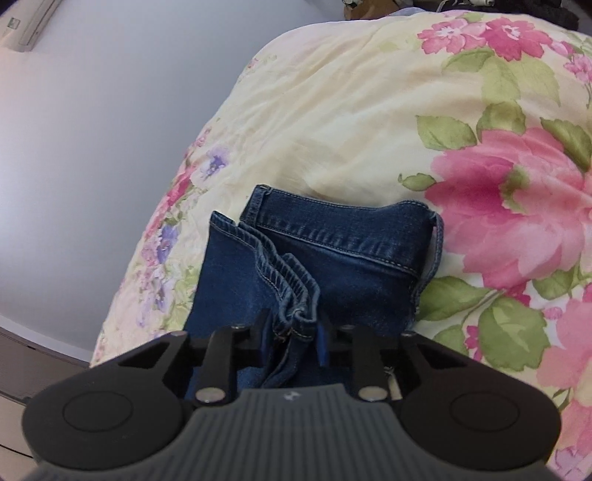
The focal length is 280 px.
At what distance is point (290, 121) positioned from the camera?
13.03 inches

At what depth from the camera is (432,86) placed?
0.180m

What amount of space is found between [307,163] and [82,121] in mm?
1802

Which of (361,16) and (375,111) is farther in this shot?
(361,16)

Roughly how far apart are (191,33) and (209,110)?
54.0 cm

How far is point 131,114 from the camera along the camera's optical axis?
4.420 feet

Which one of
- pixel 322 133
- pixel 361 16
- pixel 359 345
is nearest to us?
pixel 359 345

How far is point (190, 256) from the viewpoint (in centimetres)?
39.8

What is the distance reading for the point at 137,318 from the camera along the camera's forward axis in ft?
1.740

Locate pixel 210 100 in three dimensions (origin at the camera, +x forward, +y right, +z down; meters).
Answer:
(1.495, -0.519, -0.922)

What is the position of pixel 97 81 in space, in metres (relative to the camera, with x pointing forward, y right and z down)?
(1.131, -1.191, -1.015)

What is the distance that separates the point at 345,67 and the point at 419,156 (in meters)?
0.192

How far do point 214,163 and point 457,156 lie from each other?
1.437ft

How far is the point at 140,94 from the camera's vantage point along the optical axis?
4.254 feet

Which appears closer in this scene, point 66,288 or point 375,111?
point 375,111

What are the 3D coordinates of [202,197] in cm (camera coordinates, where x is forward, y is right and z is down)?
(45.9, -15.9, -8.9)

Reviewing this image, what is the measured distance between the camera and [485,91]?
0.143 m

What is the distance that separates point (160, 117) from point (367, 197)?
1.702 metres

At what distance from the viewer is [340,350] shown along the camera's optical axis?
0.088m

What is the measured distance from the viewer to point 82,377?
0.051 metres

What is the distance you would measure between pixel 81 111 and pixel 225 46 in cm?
99.4

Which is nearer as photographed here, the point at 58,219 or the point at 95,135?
the point at 95,135

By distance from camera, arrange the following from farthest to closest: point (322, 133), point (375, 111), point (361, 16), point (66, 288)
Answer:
point (66, 288) → point (361, 16) → point (322, 133) → point (375, 111)
